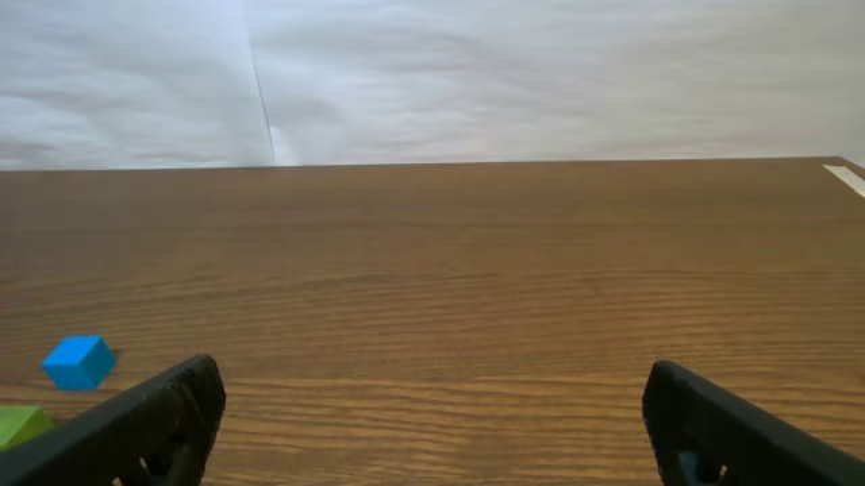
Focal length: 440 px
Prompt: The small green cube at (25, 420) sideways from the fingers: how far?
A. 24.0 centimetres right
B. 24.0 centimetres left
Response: B. 24.0 centimetres left

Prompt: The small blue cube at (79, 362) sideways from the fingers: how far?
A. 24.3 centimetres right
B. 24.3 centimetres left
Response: B. 24.3 centimetres left

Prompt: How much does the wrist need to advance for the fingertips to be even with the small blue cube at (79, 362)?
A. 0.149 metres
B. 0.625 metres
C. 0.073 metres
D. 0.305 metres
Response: A. 0.149 metres

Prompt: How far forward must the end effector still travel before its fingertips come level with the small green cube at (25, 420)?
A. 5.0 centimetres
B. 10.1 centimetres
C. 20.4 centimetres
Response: B. 10.1 centimetres

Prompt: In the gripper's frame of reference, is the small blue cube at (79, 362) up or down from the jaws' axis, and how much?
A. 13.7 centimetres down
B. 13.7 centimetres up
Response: A. 13.7 centimetres down

